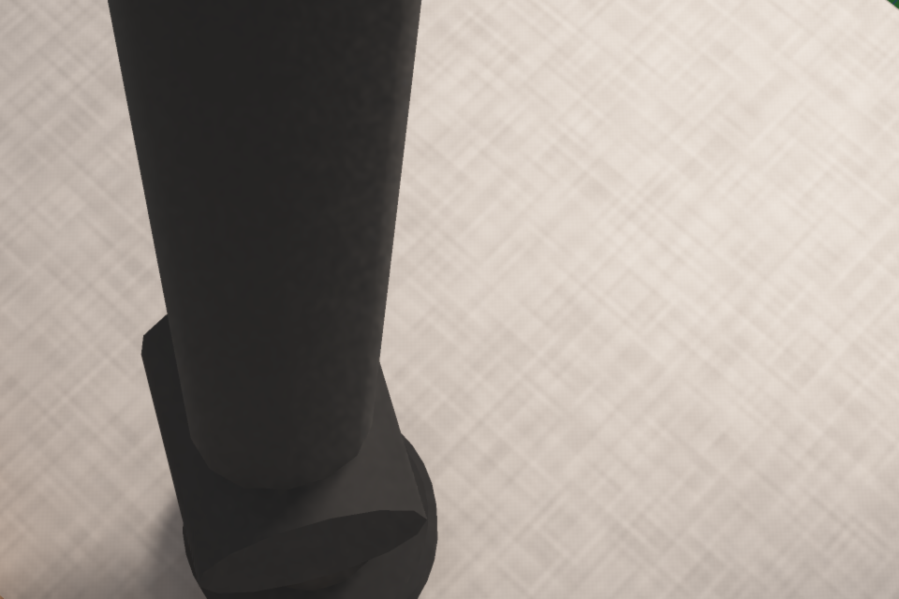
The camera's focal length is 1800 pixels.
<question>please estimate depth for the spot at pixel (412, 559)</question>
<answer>0.82 m.</answer>
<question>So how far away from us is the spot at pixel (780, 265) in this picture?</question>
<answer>0.91 m.</answer>
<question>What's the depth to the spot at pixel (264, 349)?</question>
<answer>0.52 m.</answer>
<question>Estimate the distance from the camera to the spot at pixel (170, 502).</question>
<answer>0.87 m.</answer>
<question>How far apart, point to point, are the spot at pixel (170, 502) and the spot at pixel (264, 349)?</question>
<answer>0.37 m.</answer>
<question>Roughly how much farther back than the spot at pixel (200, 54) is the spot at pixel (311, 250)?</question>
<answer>0.09 m.</answer>
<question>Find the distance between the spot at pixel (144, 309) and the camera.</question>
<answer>0.90 m.</answer>
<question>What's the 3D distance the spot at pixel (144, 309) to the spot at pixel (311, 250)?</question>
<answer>0.46 m.</answer>
